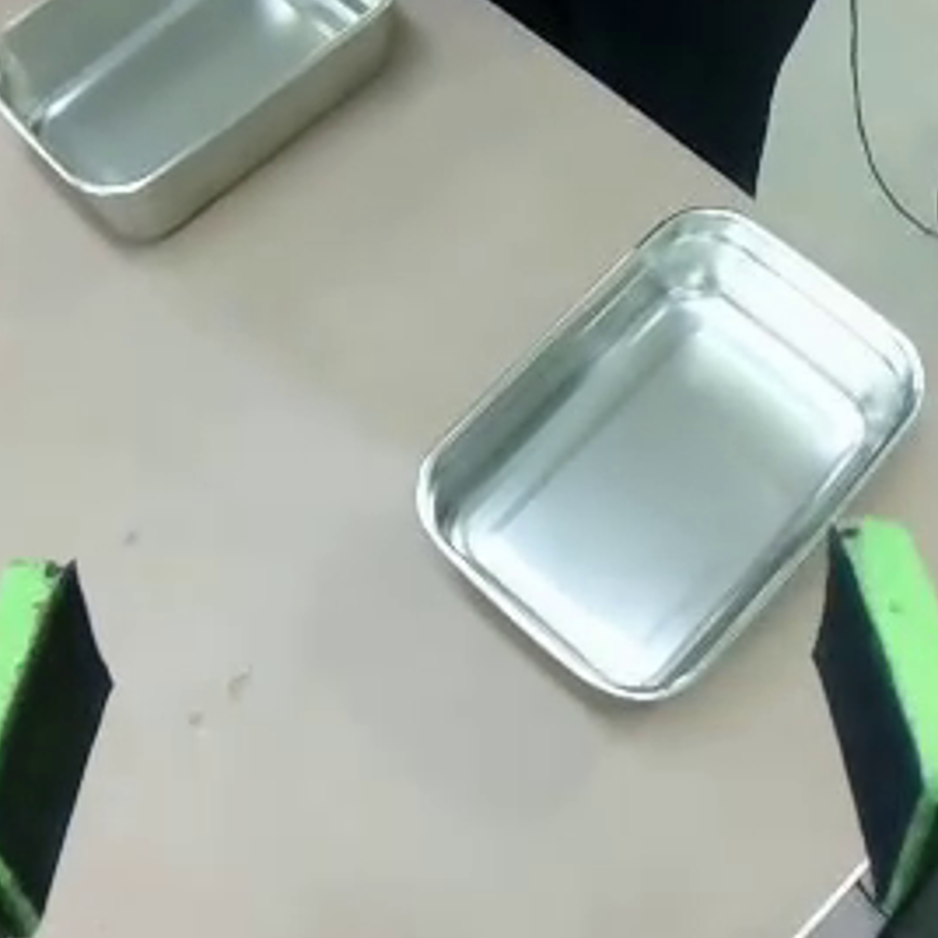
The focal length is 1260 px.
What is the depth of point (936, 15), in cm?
174.6
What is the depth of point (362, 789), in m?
0.45
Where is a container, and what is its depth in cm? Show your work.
Pixel: (652, 470)
Endpoints: (516, 618), (832, 281)
Apparent span = sqrt((832 - 516)^2 + (618 - 281)^2) = 462 px
True span ≈ 18.2 cm
Depth = focal length * true span / apparent span = 1260 * 18.2 / 462 = 49.6 cm
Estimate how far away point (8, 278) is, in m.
0.57
